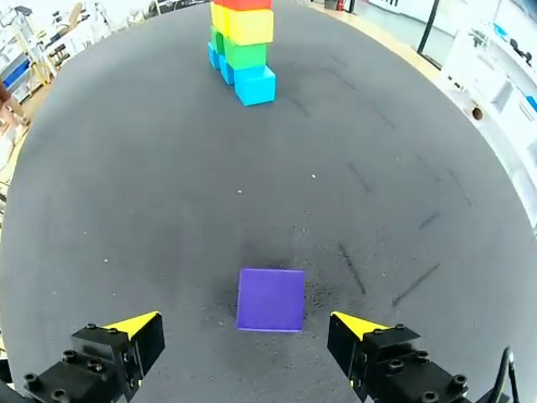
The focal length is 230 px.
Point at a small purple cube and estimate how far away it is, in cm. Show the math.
Pixel: (270, 294)
Endpoints: (237, 299), (302, 301)
Apparent span = sqrt((302 - 237)^2 + (301 - 299)^2) = 65 px
True span ≈ 3.0 cm
Depth = focal length * true span / apparent span = 230 * 3.0 / 65 = 10.6 cm
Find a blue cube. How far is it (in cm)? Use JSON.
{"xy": [255, 82], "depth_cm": 16.8}
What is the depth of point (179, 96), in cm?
20.3
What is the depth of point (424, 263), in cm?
13.4
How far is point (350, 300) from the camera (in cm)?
12.9
